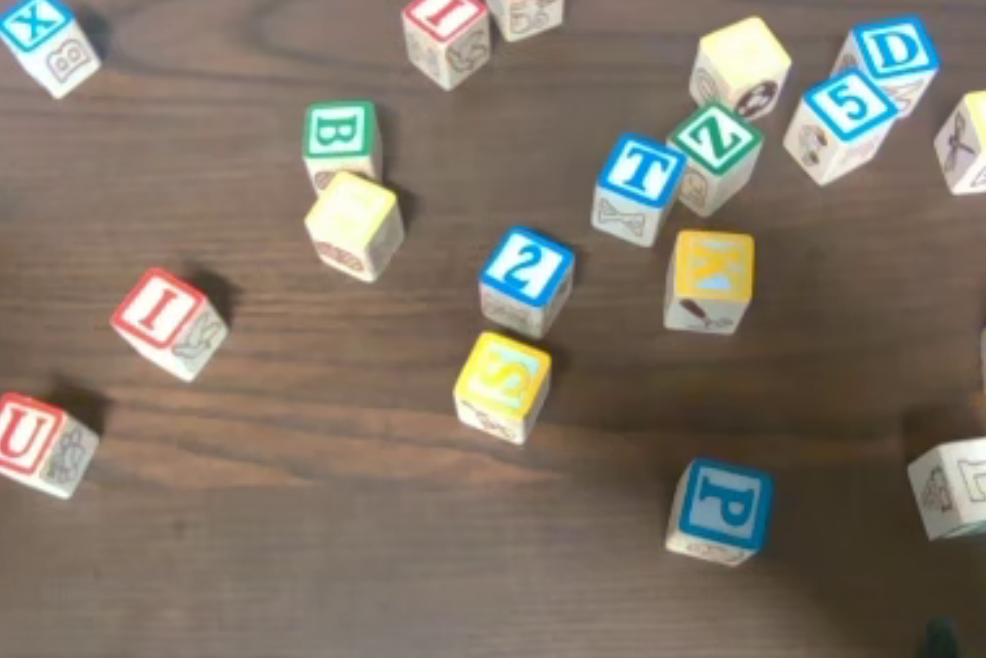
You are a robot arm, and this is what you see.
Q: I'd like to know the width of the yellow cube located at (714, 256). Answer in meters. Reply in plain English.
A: The estimated width of the yellow cube located at (714, 256) is 0.032 meters.
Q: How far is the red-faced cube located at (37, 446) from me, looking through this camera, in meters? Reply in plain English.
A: The red-faced cube located at (37, 446) is at a depth of 0.334 meters.
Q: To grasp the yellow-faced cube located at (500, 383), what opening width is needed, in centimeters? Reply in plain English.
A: The yellow-faced cube located at (500, 383) is approximately 3.2 centimeters in width.
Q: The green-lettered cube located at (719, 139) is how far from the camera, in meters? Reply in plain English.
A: From where the picture was taken, the green-lettered cube located at (719, 139) is about 0.355 meters away.
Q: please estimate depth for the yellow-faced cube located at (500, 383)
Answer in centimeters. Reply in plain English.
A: The yellow-faced cube located at (500, 383) sits 32.7 centimeters from the camera.
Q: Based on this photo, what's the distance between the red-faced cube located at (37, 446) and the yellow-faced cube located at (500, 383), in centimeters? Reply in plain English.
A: As the crow flies, the red-faced cube located at (37, 446) to the yellow-faced cube located at (500, 383) is 18.5 centimeters.
